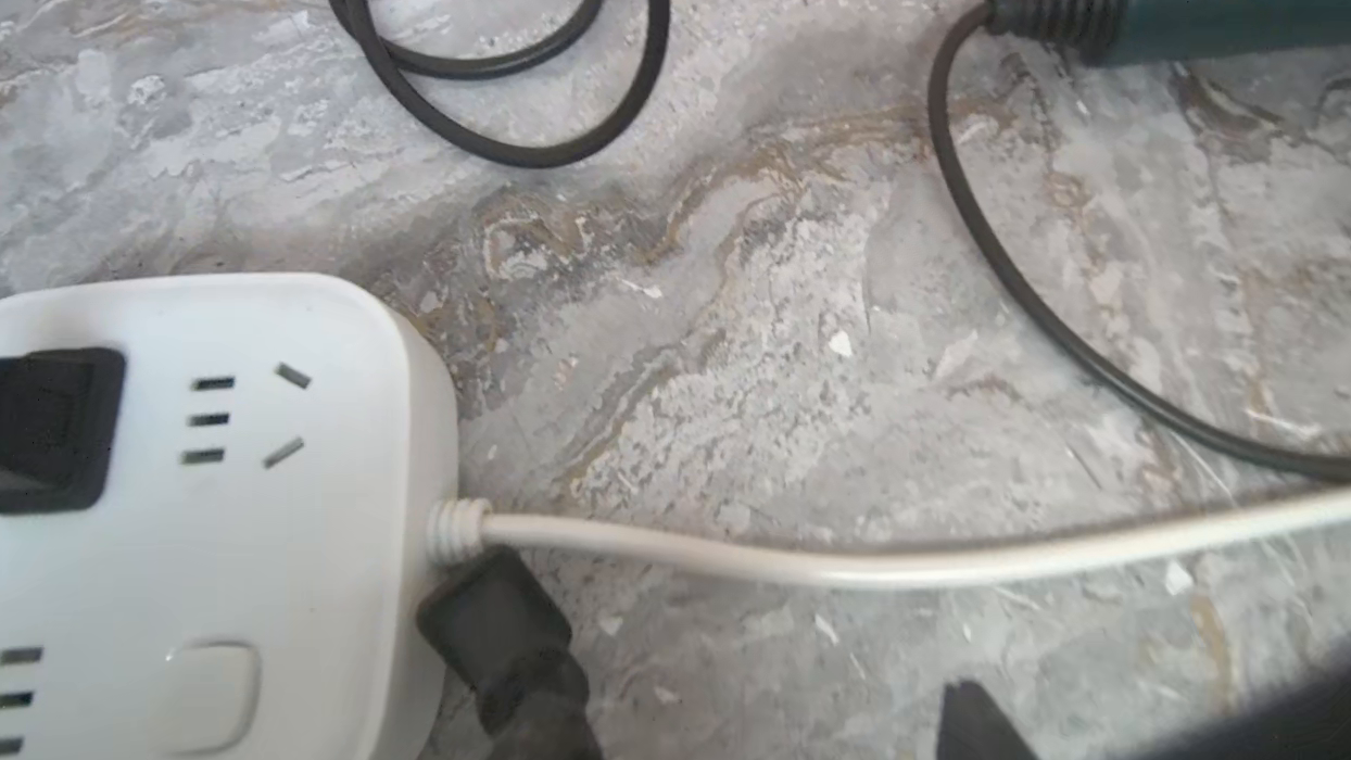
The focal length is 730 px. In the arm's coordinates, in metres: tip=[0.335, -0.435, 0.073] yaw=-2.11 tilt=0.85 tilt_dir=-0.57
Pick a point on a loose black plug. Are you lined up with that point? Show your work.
Loose black plug: at (497, 631)
Where the gripper would land if it went straight down: (746, 685)
Offset right in the image ≈ -0.042 m
Offset up in the image ≈ 0.010 m
Image right, in the arm's axes = (cos(yaw), sin(yaw)) = (cos(-2.11), sin(-2.11)) = (-0.513, -0.858)
Image up, in the arm's axes = (-sin(yaw), cos(yaw)) = (0.858, -0.513)
Move = offset right * image right + offset up * image up = -0.042 * (-0.513, -0.858) + 0.010 * (0.858, -0.513) = (0.030, 0.031) m
Target = tip + move = (0.335, -0.435) + (0.030, 0.031) = (0.365, -0.404) m
Length of the move = sqrt(0.030^2 + 0.031^2) = 0.043 m
Lined up (within 0.02 m)? 0.043 >= 0.02, so no
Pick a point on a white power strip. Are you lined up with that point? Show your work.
White power strip: at (103, 600)
Where the gripper would land if it went straight down: (746, 685)
Offset right in the image ≈ -0.106 m
Offset up in the image ≈ 0.014 m
Image right, in the arm's axes = (cos(yaw), sin(yaw)) = (cos(-2.11), sin(-2.11)) = (-0.513, -0.858)
Image up, in the arm's axes = (-sin(yaw), cos(yaw)) = (0.858, -0.513)
Move = offset right * image right + offset up * image up = -0.106 * (-0.513, -0.858) + 0.014 * (0.858, -0.513) = (0.066, 0.084) m
Target = tip + move = (0.335, -0.435) + (0.066, 0.084) = (0.401, -0.351) m
Length of the move = sqrt(0.066^2 + 0.084^2) = 0.107 m
Lined up (within 0.02 m)? 0.107 >= 0.02, so no
